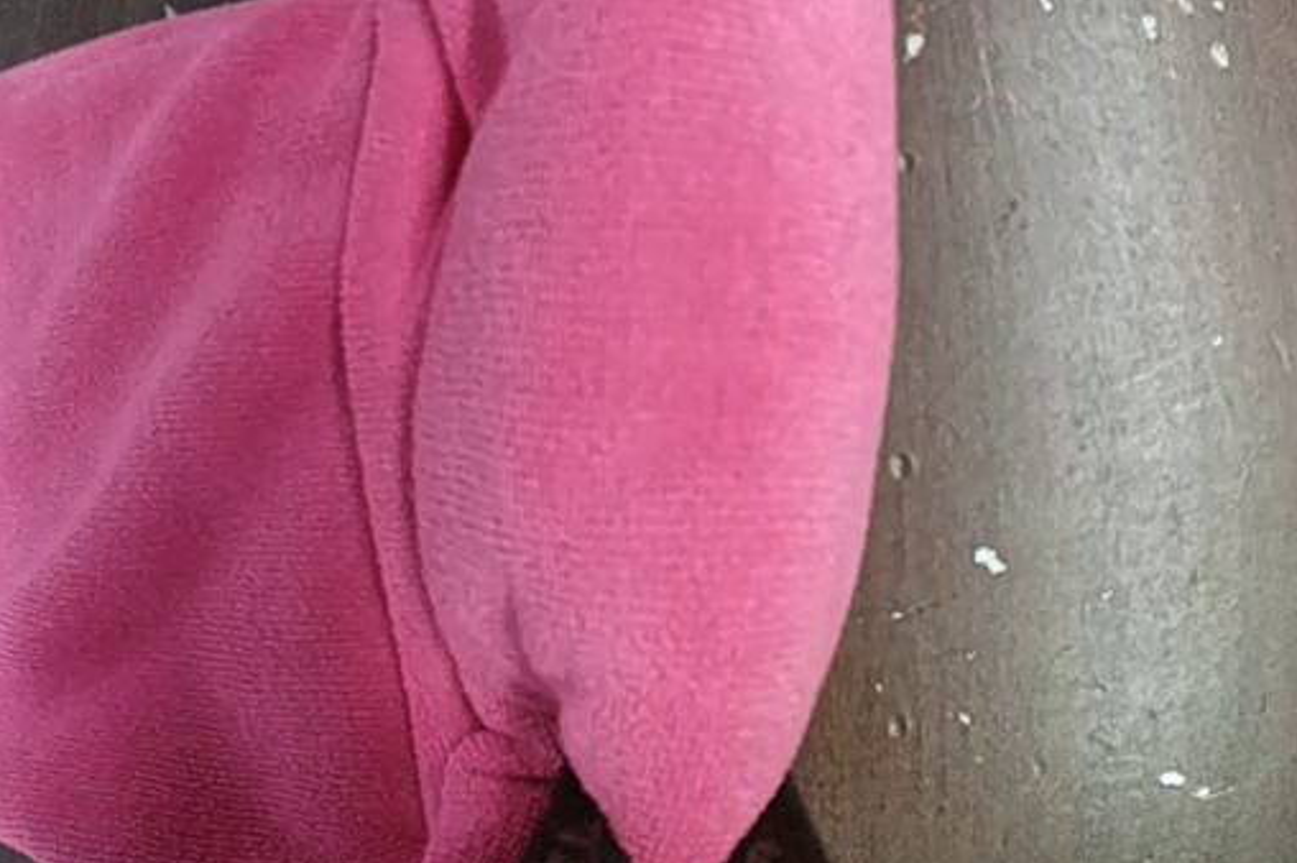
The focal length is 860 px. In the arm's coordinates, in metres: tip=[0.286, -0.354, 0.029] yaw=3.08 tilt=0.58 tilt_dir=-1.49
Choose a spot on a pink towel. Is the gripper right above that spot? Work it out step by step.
Pink towel: pixel (376, 358)
Spot straight below the gripper: (677, 754)
Error right in the image ~ -0.035 m
Error up in the image ~ 0.047 m
Image right, in the arm's axes = (cos(yaw), sin(yaw)) = (cos(3.08), sin(3.08)) = (-0.998, 0.062)
Image up, in the arm's axes = (-sin(yaw), cos(yaw)) = (-0.062, -0.998)
Move = error right * image right + error up * image up = -0.035 * (-0.998, 0.062) + 0.047 * (-0.062, -0.998) = (0.032, -0.049) m
Goal = tip + move = (0.286, -0.354) + (0.032, -0.049) = (0.318, -0.403) m
Length of the move = sqrt(0.032**2 + (-0.049)**2) = 0.059 m
Lined up (within 0.02 m)? 0.059 >= 0.02, so no
